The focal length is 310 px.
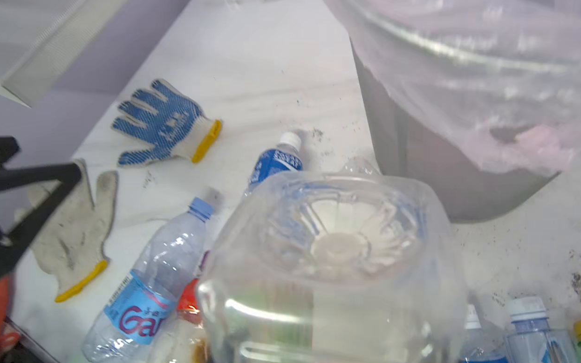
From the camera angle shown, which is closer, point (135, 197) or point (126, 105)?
point (135, 197)

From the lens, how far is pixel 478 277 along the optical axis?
1.100 feet

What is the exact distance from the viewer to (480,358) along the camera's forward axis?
27.1 cm

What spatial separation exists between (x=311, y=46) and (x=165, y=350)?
1.539 ft

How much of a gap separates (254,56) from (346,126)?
0.231 m

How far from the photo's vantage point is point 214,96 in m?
0.562

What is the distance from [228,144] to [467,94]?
16.53 inches

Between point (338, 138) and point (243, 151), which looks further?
point (243, 151)

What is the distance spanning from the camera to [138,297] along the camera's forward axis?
1.302ft

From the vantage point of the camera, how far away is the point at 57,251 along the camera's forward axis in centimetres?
51.7

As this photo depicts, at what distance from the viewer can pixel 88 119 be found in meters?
0.641

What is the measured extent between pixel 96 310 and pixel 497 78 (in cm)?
52.8

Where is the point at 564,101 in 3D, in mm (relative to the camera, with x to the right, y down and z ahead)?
(108, -30, 109)

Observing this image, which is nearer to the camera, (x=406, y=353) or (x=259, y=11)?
(x=406, y=353)

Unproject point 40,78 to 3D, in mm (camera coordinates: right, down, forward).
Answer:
(-318, -127, 443)

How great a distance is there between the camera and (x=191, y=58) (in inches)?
24.37

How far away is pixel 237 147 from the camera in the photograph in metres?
0.504
